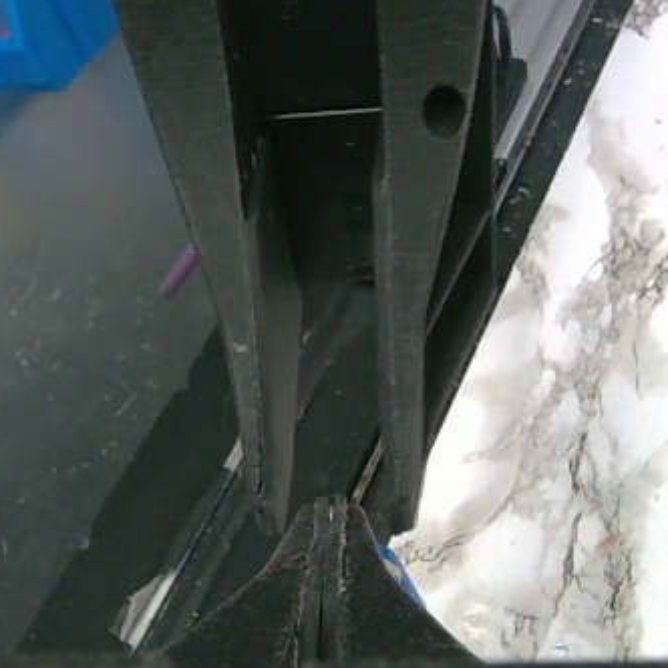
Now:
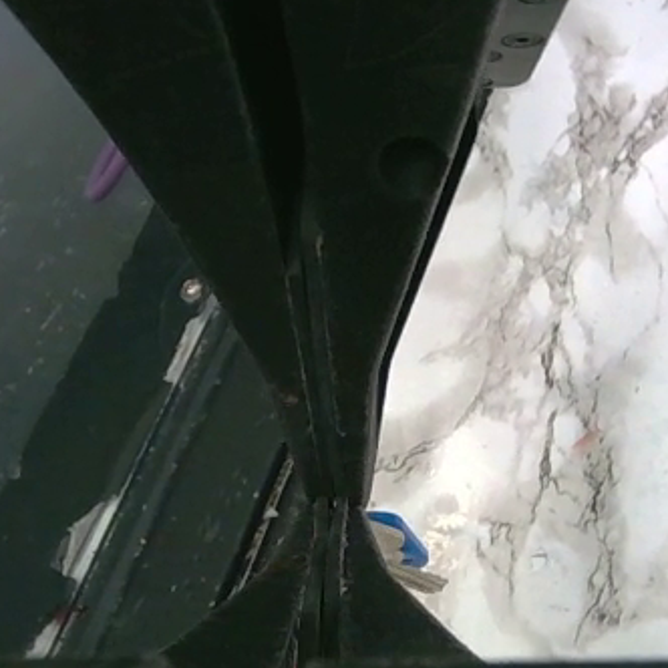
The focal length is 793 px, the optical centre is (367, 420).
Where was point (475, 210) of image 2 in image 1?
[514, 326]
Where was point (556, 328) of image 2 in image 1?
[583, 438]
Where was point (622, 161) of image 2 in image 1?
[650, 288]
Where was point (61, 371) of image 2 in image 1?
[132, 453]
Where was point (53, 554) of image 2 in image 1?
[112, 620]
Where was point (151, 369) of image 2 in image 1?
[213, 456]
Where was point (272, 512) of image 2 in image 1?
hidden
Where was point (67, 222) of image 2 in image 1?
[147, 320]
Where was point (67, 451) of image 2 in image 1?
[132, 527]
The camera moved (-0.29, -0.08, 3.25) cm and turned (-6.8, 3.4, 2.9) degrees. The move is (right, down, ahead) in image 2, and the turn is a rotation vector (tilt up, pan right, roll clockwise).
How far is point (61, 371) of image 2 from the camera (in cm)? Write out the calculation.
Match in image 1: (132, 453)
Lens distortion: small
Corrected for the turn = (132, 453) rotated by (6.8, -3.4, -2.9) degrees = (79, 372)
Parallax in x = 79 - 61 = 18 px
Pixels from centre = 79 - 367 = -288 px
Depth = (focal length * move right - pixels from centre * move ahead) / parallax = (793 * (-0.29) - (-288) * 3.25) / 18 = (-229.97 - (-936)) / 18 = 706.03 / 18 = 39.2 cm
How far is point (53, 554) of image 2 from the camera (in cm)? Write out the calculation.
Match in image 1: (112, 620)
Lens distortion: small
Corrected for the turn = (112, 620) rotated by (6.8, -3.4, -2.9) degrees = (74, 539)
Parallax in x = 74 - 53 = 21 px
Pixels from centre = 74 - 367 = -293 px
Depth = (focal length * move right - pixels from centre * move ahead) / parallax = (793 * (-0.29) - (-293) * 3.25) / 21 = (-229.97 - (-952.25)) / 21 = 722.28 / 21 = 34.4 cm
